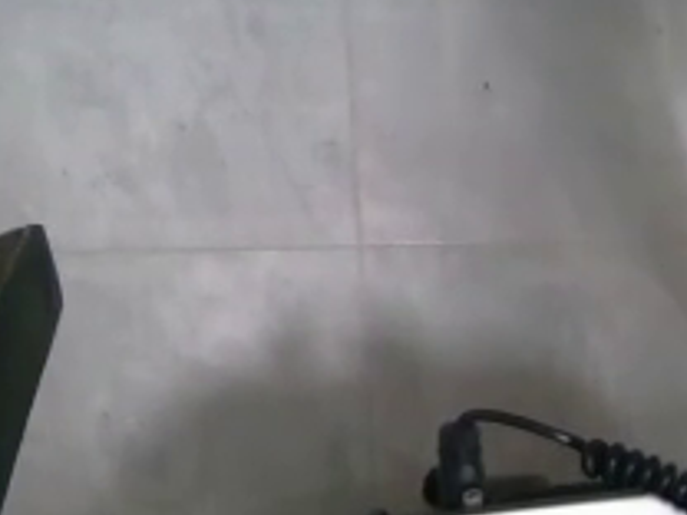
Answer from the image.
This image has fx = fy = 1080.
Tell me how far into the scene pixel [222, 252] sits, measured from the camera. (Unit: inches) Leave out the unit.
29.3
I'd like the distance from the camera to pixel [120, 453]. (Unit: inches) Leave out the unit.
28.8
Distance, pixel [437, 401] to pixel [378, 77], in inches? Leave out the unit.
9.3
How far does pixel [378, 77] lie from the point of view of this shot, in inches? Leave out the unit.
29.9
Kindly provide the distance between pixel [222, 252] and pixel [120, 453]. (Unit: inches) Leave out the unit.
6.1
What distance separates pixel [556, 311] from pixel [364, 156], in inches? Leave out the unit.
7.4
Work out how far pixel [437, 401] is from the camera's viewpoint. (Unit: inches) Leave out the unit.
30.6
